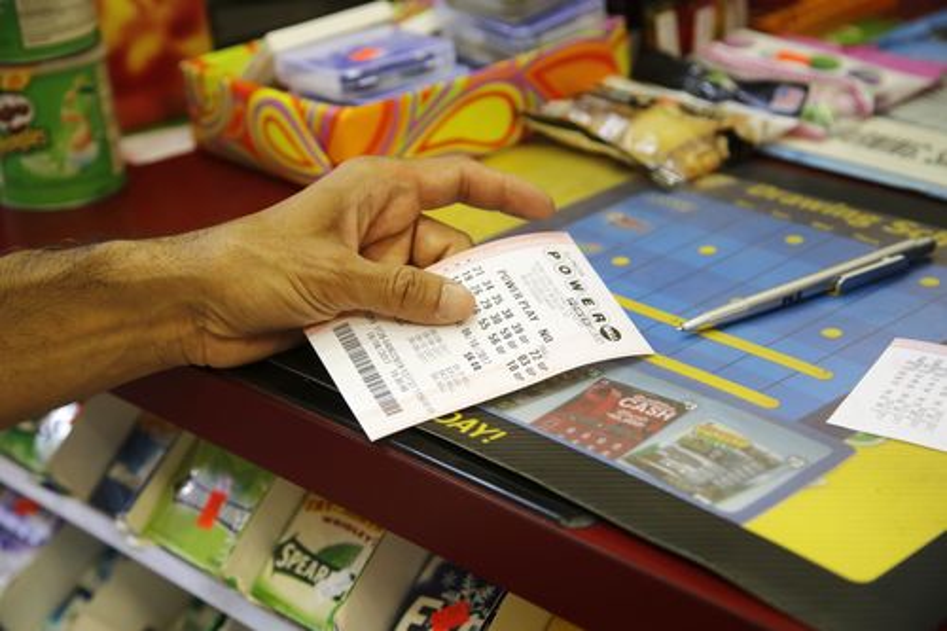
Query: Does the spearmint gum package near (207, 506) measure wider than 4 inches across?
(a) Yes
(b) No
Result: (b) No
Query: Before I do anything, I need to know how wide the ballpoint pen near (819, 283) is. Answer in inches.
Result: 0.4 inches
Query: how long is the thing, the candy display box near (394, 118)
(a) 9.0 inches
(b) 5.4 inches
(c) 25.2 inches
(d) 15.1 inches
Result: (a) 9.0 inches
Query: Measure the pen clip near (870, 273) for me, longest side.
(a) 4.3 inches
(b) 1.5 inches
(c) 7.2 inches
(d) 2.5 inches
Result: (b) 1.5 inches
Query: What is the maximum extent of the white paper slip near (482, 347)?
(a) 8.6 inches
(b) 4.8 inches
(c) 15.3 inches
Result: (b) 4.8 inches
